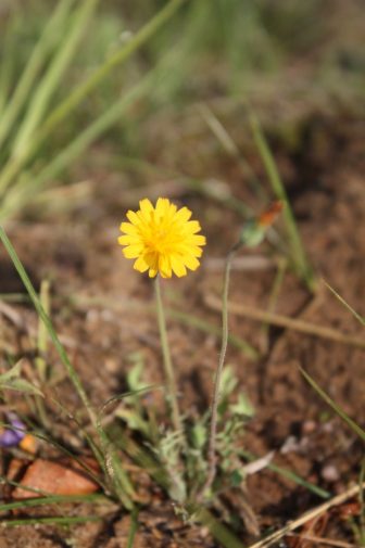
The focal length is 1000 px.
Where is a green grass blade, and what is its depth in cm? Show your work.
Position in the image: (284, 198)
Opposite edges: (249, 111), (312, 289)
Apparent size = √((312 - 249)² + (289 - 111)²) = 189 px
True size ≈ 6.3 cm
Distance from the camera = focal length · true size / apparent size = 1000 · 6.3 / 189 = 33.3 cm
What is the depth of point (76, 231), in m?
0.392
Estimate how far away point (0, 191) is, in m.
0.368
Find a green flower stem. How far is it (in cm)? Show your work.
Position in the image: (218, 374)
Opposite edges: (201, 496), (238, 242)
Apparent size = √((238 - 201)² + (496 - 242)²) = 257 px
True size ≈ 6.7 cm
Distance from the camera = focal length · true size / apparent size = 1000 · 6.7 / 257 = 26.1 cm
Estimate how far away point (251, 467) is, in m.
0.284
